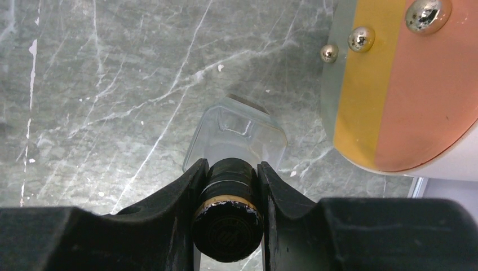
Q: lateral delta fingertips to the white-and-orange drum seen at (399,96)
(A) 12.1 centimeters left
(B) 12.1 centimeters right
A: B
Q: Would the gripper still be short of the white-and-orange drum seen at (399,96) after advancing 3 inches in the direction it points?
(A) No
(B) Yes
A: A
